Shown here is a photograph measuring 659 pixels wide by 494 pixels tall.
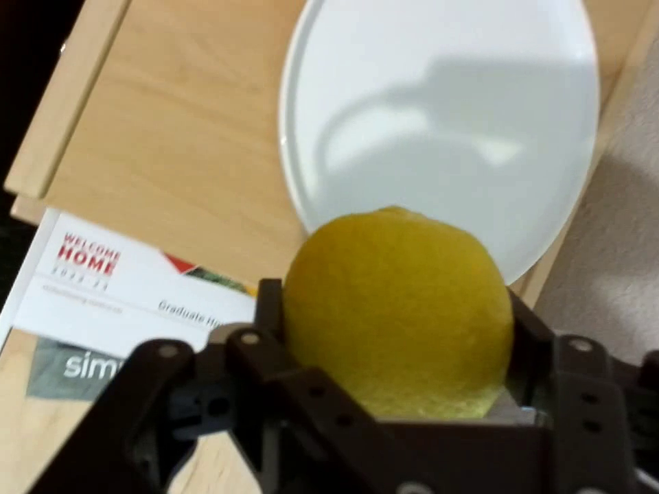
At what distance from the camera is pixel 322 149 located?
0.328 m

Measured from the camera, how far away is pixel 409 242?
0.139 meters

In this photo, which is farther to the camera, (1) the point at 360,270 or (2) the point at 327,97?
(2) the point at 327,97

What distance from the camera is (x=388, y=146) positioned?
35.1cm

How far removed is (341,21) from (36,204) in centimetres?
22.6

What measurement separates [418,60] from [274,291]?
254 millimetres

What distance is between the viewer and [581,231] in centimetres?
55.0

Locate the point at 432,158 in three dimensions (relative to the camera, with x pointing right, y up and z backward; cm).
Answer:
(7.3, 6.4, -36.8)

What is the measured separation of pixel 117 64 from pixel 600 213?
0.486 meters

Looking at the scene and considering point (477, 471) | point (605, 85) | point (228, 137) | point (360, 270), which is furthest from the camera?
point (605, 85)

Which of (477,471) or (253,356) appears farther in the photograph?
(253,356)

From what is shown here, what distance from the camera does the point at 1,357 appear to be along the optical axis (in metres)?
0.297

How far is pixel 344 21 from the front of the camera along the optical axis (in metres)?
0.319

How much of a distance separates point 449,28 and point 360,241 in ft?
0.882

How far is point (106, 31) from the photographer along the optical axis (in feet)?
0.857

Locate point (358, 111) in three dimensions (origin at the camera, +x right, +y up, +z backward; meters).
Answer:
(0.019, 0.090, -0.336)

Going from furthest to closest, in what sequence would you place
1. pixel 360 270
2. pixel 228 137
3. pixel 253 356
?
pixel 228 137 → pixel 360 270 → pixel 253 356

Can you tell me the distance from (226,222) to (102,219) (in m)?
0.072

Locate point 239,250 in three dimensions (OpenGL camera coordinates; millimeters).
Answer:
(-57, -2, -317)

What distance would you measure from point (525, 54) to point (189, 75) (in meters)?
0.244

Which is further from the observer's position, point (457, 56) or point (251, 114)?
point (457, 56)

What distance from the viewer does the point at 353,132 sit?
0.337 metres

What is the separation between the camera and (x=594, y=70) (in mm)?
390
